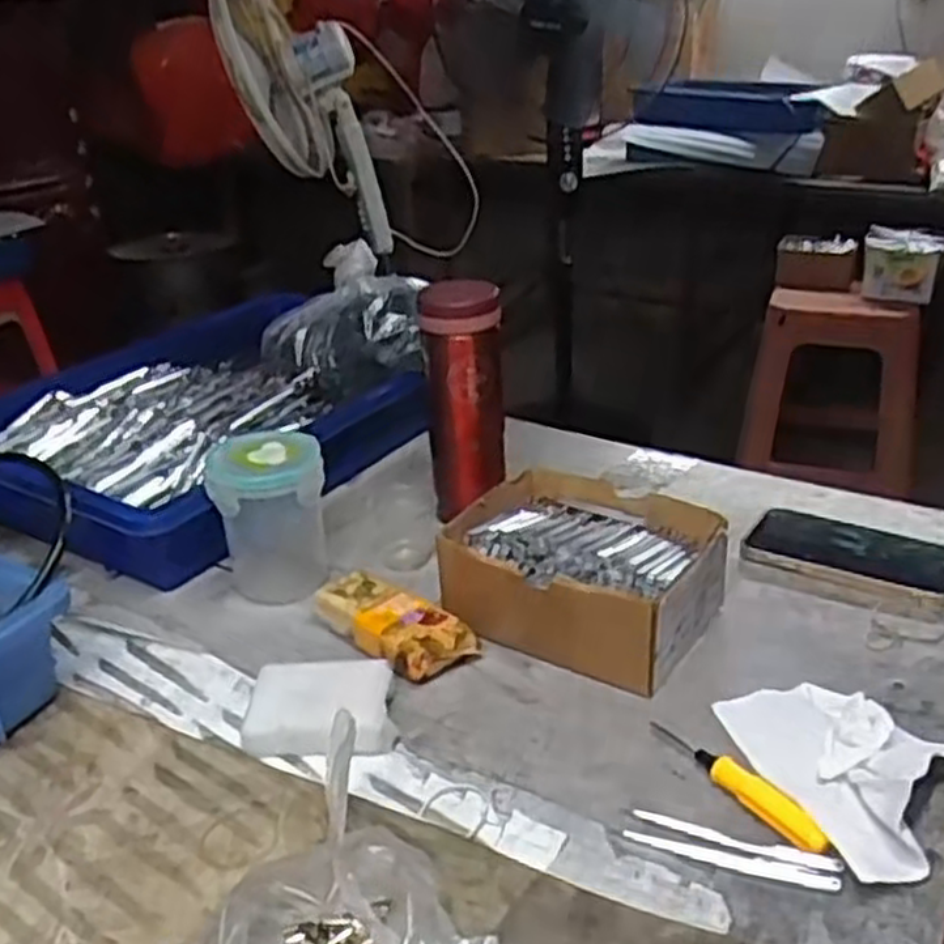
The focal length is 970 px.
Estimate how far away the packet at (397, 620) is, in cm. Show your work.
Endpoints: (327, 582), (461, 663)
True size ~ 10.4 cm
Apparent size = sqrt((461 - 327)**2 + (663 - 582)**2) = 157 px
Depth = focal length * true size / apparent size = 970 * 10.4 / 157 = 64.3 cm
